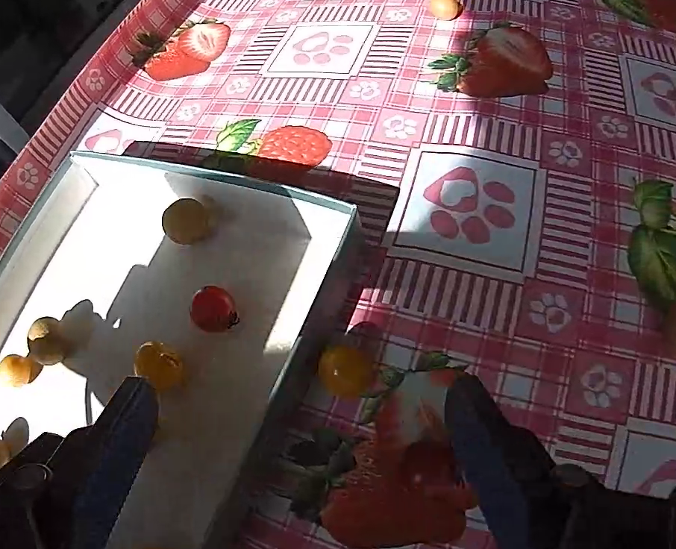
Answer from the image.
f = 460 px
How much further from the camera does the pink strawberry-and-paw-print tablecloth seen at <468, 203> appear to be than the yellow tomato seen at <345, 371>, in metres?
The depth of the pink strawberry-and-paw-print tablecloth seen at <468, 203> minus the depth of the yellow tomato seen at <345, 371> comes out to 0.041 metres.
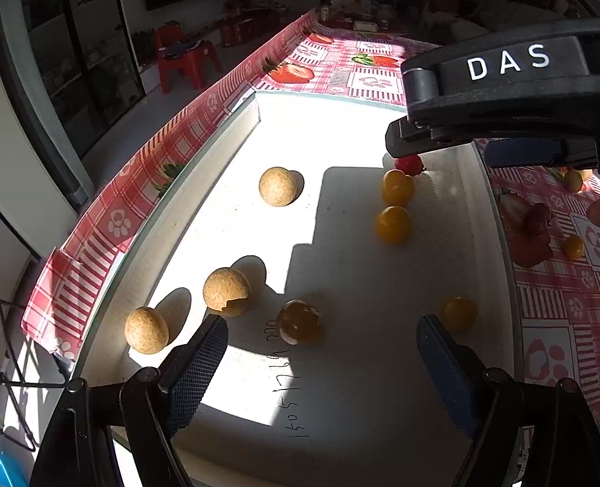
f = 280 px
How much further from the camera does point <409, 24> appear to be than the white tray seen at <247, 115>, in metres?
The depth of point <409, 24> minus the depth of the white tray seen at <247, 115> comes out to 2.445 metres.
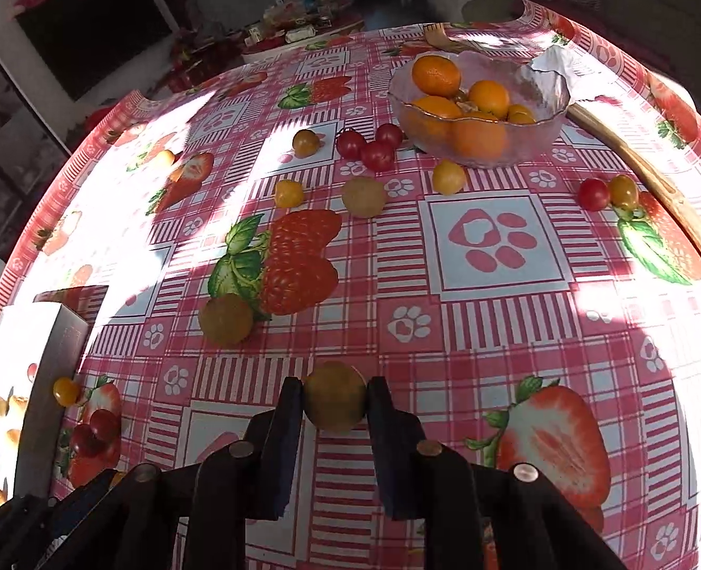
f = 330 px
How much further from the camera does the yellow tomato seen at <288, 193> appear to be than point <307, 321>, in metres?
The depth of the yellow tomato seen at <288, 193> minus the depth of point <307, 321> comes out to 0.038 metres.
